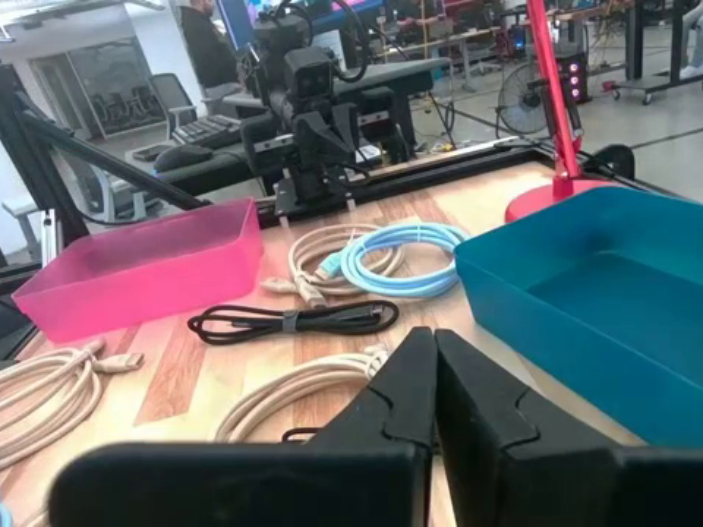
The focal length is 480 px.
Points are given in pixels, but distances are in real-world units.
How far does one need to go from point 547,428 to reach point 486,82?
545.3 cm

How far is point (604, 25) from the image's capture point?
4.98m

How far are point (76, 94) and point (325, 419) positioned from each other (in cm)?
523.6

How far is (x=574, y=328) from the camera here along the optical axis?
285 millimetres

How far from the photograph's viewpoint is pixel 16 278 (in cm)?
77.9

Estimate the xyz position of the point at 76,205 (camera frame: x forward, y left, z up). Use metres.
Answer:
(0.743, 0.409, 0.086)

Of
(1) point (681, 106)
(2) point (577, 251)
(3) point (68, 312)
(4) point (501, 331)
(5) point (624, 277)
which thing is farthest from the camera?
(1) point (681, 106)

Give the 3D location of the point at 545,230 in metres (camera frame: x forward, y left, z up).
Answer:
(0.426, -0.180, 0.030)

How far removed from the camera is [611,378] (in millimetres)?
273

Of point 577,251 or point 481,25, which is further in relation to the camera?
point 481,25

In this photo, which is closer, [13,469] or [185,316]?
[13,469]

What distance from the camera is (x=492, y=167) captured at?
77.0 cm

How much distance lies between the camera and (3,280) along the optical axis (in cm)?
78.5

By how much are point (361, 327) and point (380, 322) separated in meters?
0.02

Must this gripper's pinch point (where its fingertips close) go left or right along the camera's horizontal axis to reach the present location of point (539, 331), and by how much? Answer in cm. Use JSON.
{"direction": "right", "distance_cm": 11.2}

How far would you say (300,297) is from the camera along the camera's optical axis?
1.730 feet

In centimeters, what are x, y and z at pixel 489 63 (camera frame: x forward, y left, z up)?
(481.2, -143.9, 207.1)

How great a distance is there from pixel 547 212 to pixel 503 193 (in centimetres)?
25.2

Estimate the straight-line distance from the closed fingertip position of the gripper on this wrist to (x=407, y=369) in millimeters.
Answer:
30

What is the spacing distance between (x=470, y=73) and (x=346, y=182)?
15.444ft

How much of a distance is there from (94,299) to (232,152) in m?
0.60

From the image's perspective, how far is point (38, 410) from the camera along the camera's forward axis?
436 mm

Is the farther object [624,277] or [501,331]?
[624,277]

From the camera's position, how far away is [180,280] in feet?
1.79

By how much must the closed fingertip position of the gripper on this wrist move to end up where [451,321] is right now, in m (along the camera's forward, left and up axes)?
(0.311, -0.071, -0.033)

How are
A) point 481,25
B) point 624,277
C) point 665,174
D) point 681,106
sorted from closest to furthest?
point 624,277
point 665,174
point 681,106
point 481,25

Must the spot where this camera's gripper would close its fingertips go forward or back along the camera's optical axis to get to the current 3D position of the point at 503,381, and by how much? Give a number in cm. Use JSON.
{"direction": "back", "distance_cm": 3.4}
